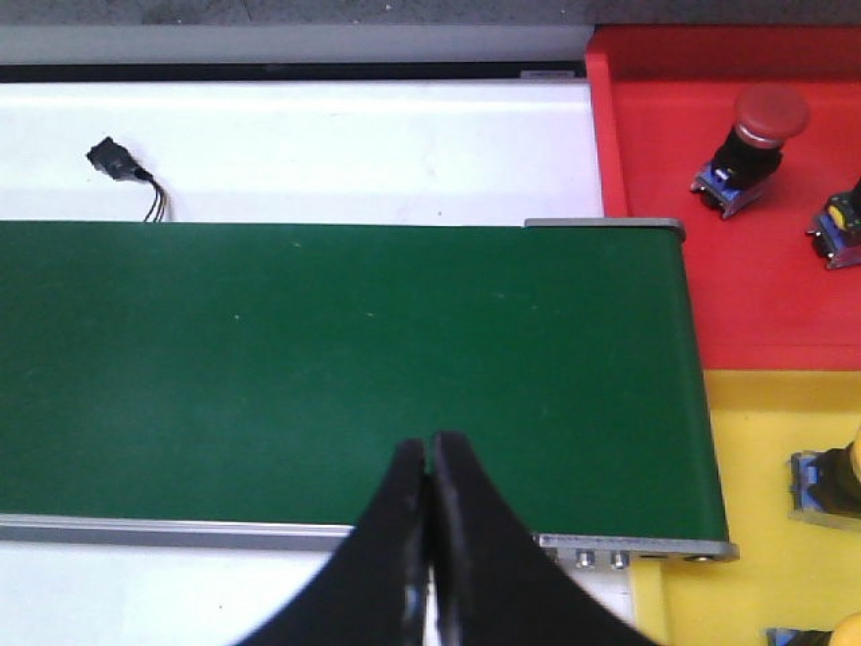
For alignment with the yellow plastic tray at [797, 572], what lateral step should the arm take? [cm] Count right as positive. 16.8
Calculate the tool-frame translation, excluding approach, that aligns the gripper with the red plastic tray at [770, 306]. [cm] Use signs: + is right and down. [18.9, 5.7]
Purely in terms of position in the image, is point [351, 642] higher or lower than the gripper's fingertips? lower
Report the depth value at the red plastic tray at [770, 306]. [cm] 36.9
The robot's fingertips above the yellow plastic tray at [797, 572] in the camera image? yes
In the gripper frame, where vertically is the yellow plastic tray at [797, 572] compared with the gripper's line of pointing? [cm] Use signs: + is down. 15.0
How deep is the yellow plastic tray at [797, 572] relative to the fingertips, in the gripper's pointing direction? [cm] 14.3
